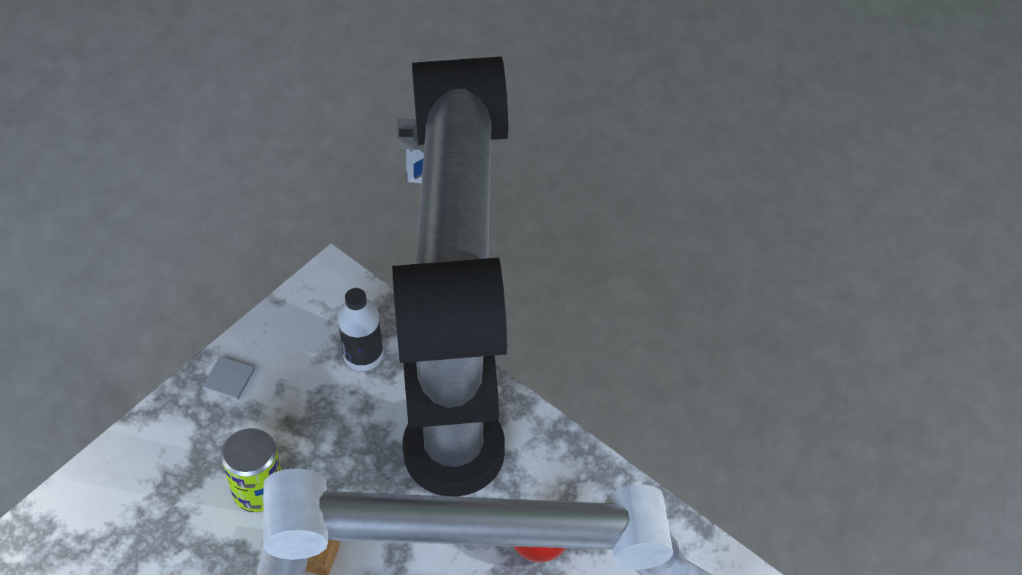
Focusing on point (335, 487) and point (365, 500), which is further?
point (335, 487)

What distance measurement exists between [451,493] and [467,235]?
0.507 metres

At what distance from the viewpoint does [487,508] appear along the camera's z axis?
5.384 feet

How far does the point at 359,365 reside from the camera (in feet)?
7.299

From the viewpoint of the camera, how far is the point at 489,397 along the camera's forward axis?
6.422 ft

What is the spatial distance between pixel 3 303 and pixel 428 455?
1.440 metres

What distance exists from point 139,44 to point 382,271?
36.06 inches

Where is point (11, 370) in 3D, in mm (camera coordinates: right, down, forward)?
(-1015, 168, 3073)

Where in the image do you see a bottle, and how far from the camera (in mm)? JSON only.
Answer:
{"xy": [360, 331], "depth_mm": 2154}

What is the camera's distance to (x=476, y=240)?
5.691 feet

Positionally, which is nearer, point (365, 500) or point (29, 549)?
point (365, 500)

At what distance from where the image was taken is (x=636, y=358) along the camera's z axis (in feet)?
10.151

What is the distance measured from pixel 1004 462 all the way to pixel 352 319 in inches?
57.69

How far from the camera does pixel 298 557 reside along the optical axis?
1604mm

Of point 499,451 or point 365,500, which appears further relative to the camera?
point 499,451

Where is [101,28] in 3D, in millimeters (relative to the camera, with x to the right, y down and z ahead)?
(-992, -628, 3660)

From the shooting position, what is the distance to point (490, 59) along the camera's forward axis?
1989 mm

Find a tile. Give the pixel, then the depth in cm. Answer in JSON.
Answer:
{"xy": [228, 378], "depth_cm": 221.9}

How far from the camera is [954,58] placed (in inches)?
141.97
